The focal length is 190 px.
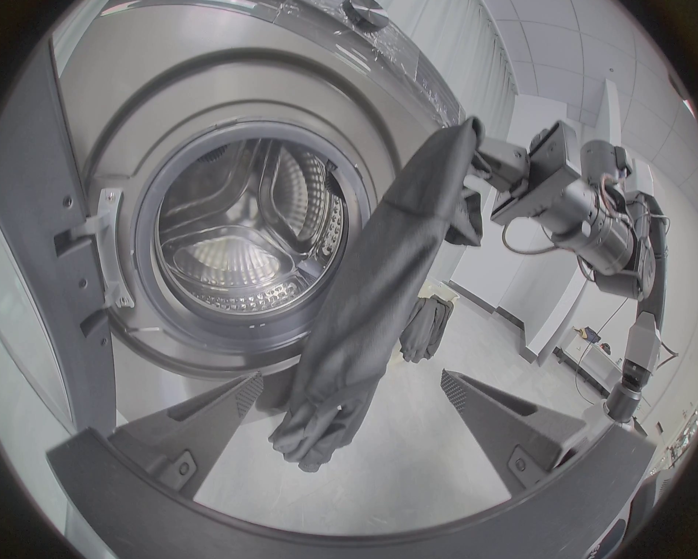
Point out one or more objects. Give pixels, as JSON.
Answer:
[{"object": "hanging garment", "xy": [378, 291]}]

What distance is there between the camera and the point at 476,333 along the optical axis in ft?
4.47

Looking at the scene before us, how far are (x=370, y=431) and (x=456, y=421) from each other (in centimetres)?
37.9

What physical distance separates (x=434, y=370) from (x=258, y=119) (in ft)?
3.42

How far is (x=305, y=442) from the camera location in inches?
9.10

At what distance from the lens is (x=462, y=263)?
216.7cm

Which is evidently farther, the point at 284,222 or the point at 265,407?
the point at 284,222

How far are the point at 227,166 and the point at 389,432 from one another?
85.9 cm

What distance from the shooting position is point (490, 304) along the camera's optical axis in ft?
6.59

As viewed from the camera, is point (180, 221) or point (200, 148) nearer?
point (200, 148)

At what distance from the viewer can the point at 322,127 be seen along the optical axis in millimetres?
182

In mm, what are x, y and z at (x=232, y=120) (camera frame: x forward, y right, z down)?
(127, -108, -148)

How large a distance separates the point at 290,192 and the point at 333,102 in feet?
1.10

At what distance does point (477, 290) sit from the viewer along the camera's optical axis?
6.842 feet

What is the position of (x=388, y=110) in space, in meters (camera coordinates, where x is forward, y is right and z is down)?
(0.199, 0.053, -0.225)

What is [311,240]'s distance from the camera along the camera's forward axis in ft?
1.97

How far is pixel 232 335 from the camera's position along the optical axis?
0.873 ft

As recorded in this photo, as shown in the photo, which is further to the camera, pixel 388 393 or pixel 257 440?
pixel 388 393
